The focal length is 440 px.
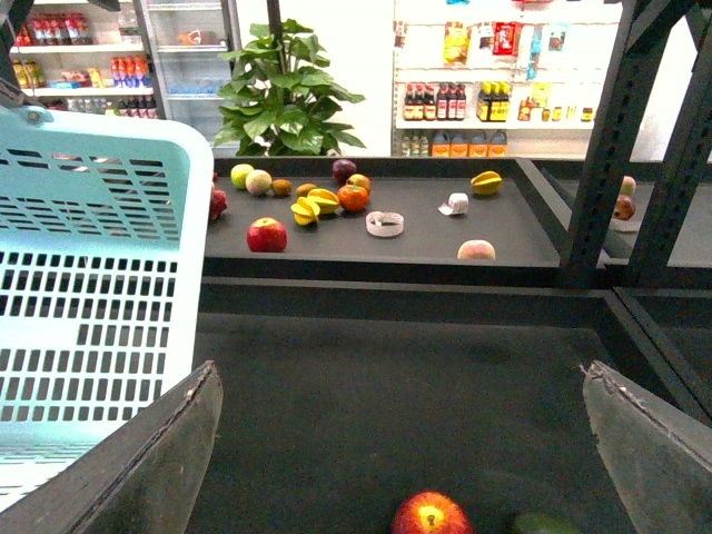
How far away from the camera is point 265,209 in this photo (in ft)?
4.15

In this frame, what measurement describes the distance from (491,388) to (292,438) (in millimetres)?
304

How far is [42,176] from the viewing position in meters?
0.36

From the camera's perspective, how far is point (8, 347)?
44.1 centimetres

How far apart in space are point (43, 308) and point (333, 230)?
74.8 centimetres

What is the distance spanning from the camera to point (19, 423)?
1.383ft

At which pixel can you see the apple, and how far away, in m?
[433, 515], 0.436 m

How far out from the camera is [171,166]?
339 millimetres

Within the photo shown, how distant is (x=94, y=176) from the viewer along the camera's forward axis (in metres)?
0.36

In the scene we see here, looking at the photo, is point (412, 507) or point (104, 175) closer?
point (104, 175)

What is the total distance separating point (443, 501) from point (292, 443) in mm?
225

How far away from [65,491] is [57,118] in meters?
0.33

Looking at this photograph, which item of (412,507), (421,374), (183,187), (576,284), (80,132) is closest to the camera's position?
(80,132)

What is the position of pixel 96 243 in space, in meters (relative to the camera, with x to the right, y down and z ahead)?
(-0.279, -0.031, 0.471)

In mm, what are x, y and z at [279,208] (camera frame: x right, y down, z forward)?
(-220, -182, 1273)

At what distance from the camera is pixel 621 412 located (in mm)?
85

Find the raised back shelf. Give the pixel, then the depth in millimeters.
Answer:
[512, 250], 1040 millimeters

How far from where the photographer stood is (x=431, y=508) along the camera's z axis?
444 millimetres

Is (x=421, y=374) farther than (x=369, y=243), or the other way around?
(x=369, y=243)
